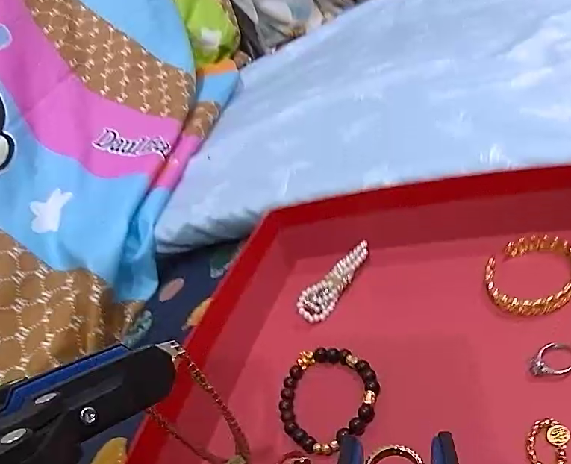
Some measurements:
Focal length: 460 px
how far away is the watch strap at pixel column 216, row 426 from the camera in this shot
Give it in inches. Digits only.
Answer: 10.2
How far is the point at column 207, row 275 from me, looking through this camera? Give it in inches. Digits only.
Answer: 16.7
For this photo, is the point at column 154, row 292 or the point at column 366, row 286 closer to the camera?
Answer: point at column 366, row 286
The point at column 166, row 258 and the point at column 501, row 152: which of them is farther from the lens?
Answer: point at column 166, row 258
What's the spatial distance between the point at column 99, row 447 and the watch strap at pixel column 216, row 426? Give it in inches. Digits only.
Answer: 4.7
Quick sanity check: the point at column 364, row 203 more than 30 inches out from the camera?
Answer: no
Next, the distance between the point at column 166, row 258 and the point at column 364, row 203. Give it in inches. Digits only.
Answer: 10.0
